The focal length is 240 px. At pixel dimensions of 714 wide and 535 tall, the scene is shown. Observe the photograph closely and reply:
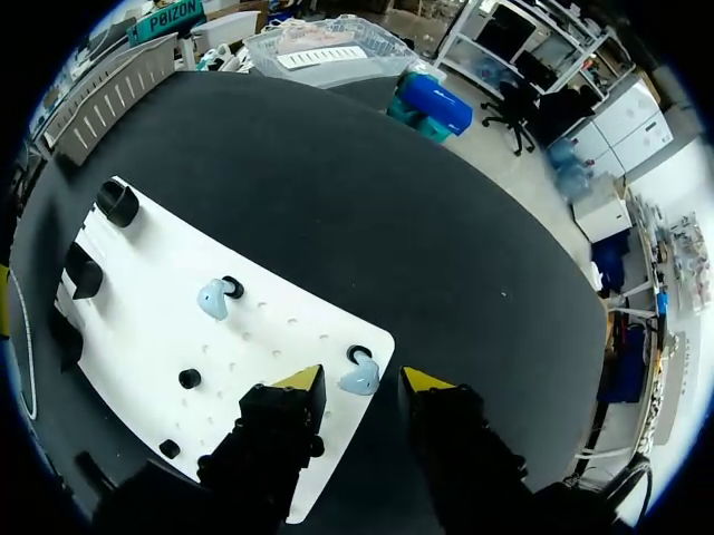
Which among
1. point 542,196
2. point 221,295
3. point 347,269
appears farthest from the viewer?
point 542,196

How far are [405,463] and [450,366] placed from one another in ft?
0.256

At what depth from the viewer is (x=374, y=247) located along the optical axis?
0.516 ft

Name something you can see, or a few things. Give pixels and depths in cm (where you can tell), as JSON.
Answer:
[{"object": "board", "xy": [134, 279]}, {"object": "pale blue earbud", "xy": [359, 385], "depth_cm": 9.4}]

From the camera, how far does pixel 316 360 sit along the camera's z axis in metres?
0.125

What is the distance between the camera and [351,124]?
18.4 centimetres

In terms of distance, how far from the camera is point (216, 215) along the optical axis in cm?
13.7

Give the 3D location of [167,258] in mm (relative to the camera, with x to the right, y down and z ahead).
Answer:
(-127, -14, 115)

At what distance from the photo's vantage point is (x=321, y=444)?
105 mm

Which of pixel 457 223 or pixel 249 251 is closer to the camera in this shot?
pixel 249 251

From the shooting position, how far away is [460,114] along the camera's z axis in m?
0.790

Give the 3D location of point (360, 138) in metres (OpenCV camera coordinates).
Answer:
(-0.001, -0.124, 0.181)

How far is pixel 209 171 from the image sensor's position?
14.3 centimetres

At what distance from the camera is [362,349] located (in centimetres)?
12.2

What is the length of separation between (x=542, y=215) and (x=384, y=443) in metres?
2.012

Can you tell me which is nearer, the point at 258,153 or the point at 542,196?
the point at 258,153

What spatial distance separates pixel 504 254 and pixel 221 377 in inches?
9.41

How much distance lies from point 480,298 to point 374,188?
0.388 feet
